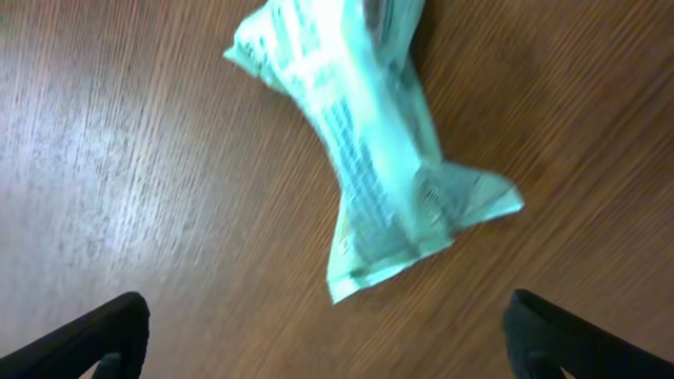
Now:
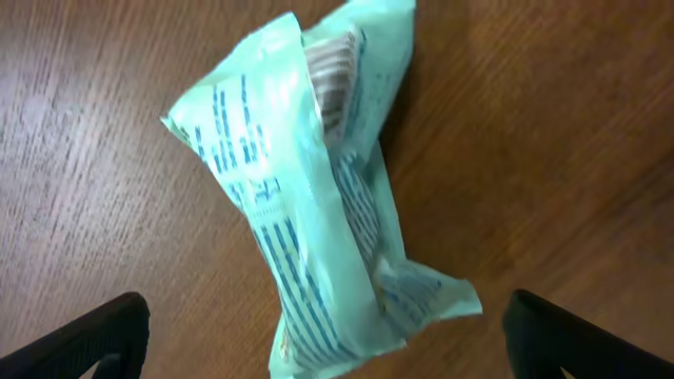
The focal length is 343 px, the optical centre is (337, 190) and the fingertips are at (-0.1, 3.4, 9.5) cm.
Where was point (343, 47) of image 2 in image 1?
out of view
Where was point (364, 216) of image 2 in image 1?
[405, 108]
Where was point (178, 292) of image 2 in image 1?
[239, 231]
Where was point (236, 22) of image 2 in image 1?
out of view
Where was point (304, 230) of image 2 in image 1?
[356, 104]
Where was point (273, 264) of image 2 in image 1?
[332, 143]
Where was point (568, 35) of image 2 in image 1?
out of view
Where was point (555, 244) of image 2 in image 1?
[587, 144]
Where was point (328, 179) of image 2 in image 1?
[373, 64]
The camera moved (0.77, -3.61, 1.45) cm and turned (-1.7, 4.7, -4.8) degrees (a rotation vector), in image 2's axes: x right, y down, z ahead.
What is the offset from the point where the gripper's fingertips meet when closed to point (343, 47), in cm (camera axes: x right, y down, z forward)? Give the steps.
In image 1: out of view, so can't triangulate
Depth by eye ≈ 8.7 cm
Right of the camera = (x - centre x) · depth / focal length = (343 - 337) · 8.7 / 343 = 0.2 cm
Down from the camera = (y - centre y) · depth / focal length = (47 - 190) · 8.7 / 343 = -3.6 cm
From the fingertips = (right, down, depth) - fingertips = (0.2, -3.6, 8.7) - (-0.1, 3.4, 9.5) = (0.3, -7.0, -0.8) cm
Between the fingers? no
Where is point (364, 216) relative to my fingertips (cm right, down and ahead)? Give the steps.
In image 1: (405, 108)
Lens distortion: small
With the camera's turn undone = (405, 108) rotated by (1.7, -4.7, 4.8) degrees = (384, 103)
Parallax in y = 103 - 216 = -113 px
Pixels from centre = 103 - 190 = -87 px
Depth = (focal length · move down - pixels from centre · move ahead) / parallax = (343 · (-3.61) - (-87) · 1.45) / (-113) = (-1238.23 - (-126.15)) / (-113) = -1112.08 / (-113) = 9.8 cm
Right of the camera = (x - centre x) · depth / focal length = (364 - 337) · 9.8 / 343 = 0.8 cm
Down from the camera = (y - centre y) · depth / focal length = (216 - 190) · 9.8 / 343 = 0.7 cm
From the fingertips = (right, down, depth) - fingertips = (0.8, 0.7, 9.8) - (-0.1, 3.4, 9.5) = (0.9, -2.7, 0.3) cm
Between the fingers? no
